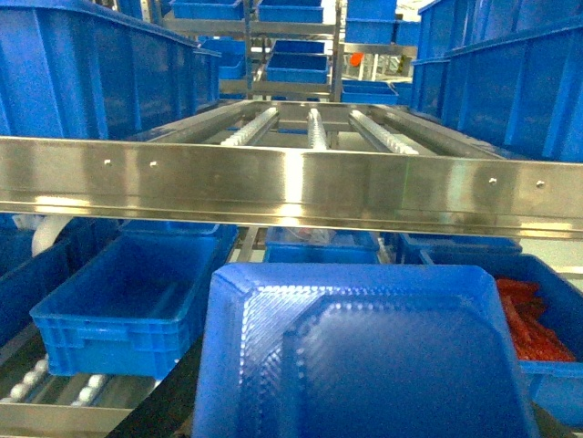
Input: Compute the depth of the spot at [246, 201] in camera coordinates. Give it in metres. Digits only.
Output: 0.463
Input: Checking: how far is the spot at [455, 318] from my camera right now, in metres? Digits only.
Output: 0.071
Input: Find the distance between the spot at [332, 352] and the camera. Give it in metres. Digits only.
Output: 0.067
